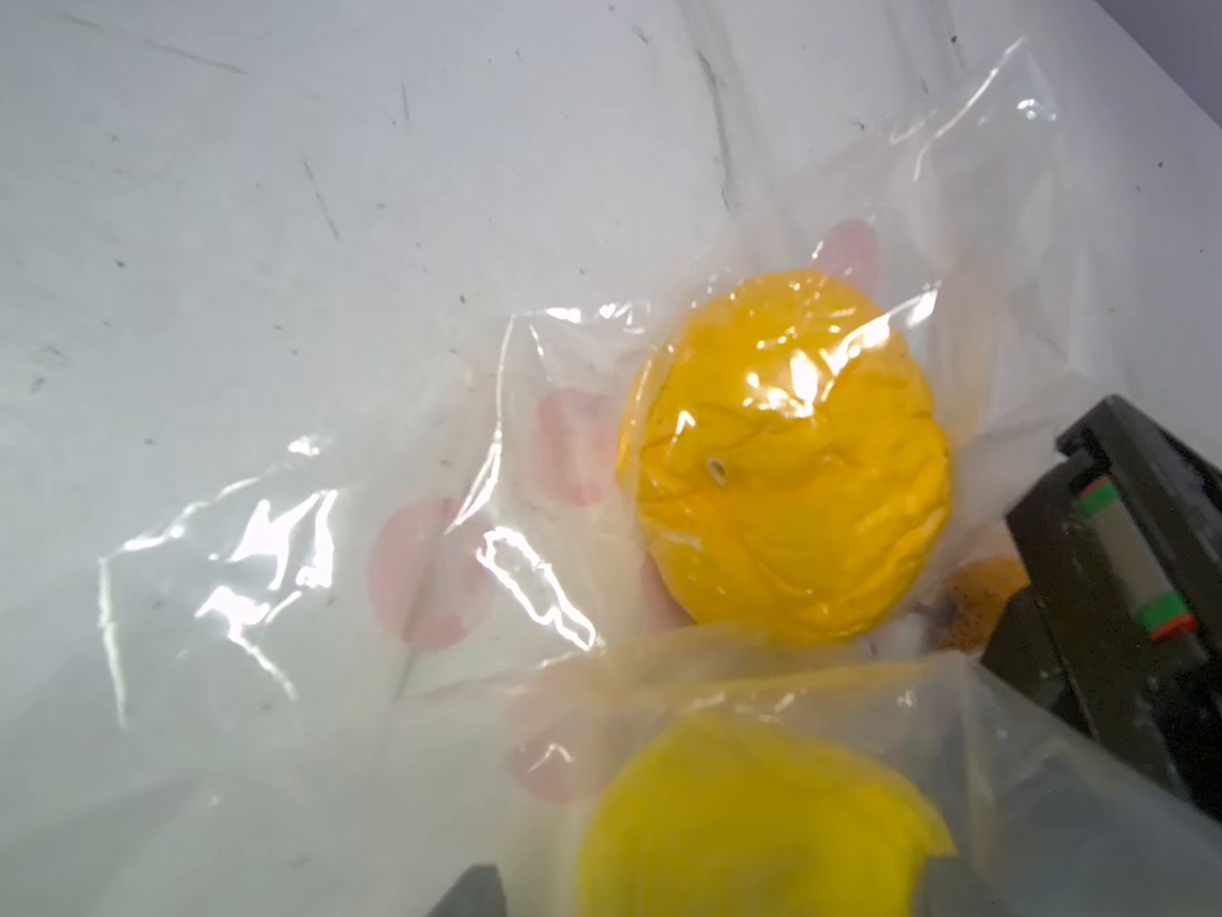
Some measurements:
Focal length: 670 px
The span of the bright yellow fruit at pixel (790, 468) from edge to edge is 6.2 centimetres.
